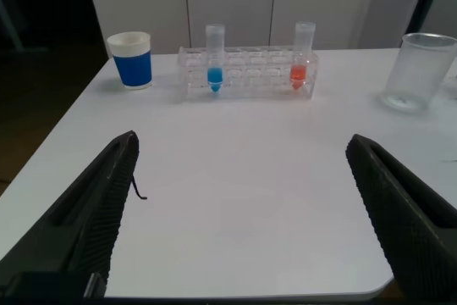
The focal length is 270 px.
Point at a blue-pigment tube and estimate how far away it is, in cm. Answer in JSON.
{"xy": [215, 30], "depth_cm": 45.4}
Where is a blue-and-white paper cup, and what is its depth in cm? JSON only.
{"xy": [130, 42], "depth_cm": 52.2}
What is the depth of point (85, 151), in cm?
39.2
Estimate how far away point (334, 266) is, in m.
0.25
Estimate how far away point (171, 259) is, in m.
0.26
